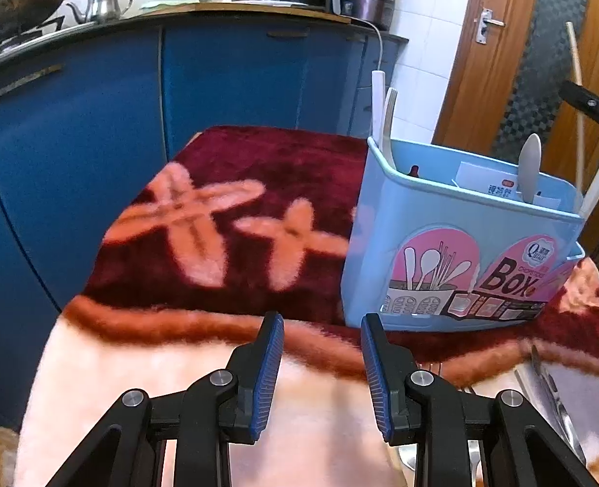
1. How far into the scene is the pale spoon at (529, 172), counting from the camera? Answer in cm. No need to be exact. Number only.
16
2. Need the closer of pixel (443, 45) and the light-blue plastic utensil box at (458, 260) to the camera.
light-blue plastic utensil box at (458, 260)
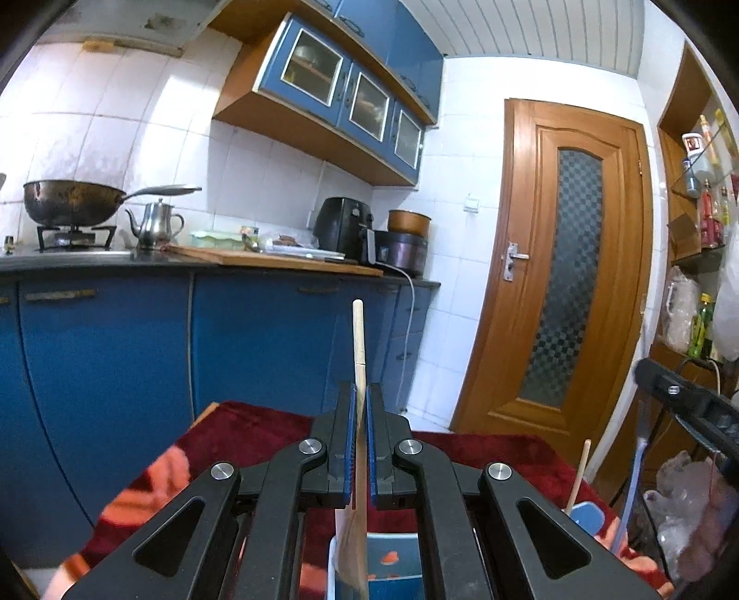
3. How far into the scene is the wooden door at (568, 277), counting from the camera? Answer in cm. No need to be exact. Number only.
106
4. Need the closer of pixel (370, 343) and the red patterned cloth at (259, 429) to the camera.
red patterned cloth at (259, 429)
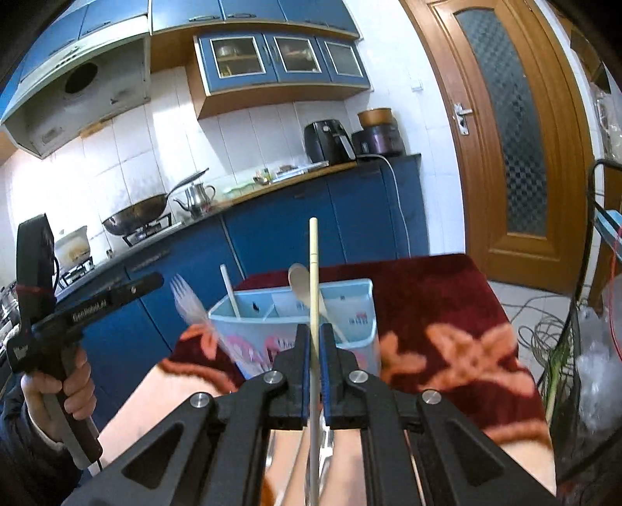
5. How far into the scene is pixel (429, 226), counting from the camera? Answer in cm. No need to be exact. Number only.
148
6. Need the closer of the light blue organizer bin at (350, 311) and the red patterned worktop at (446, 296) to the camera.
light blue organizer bin
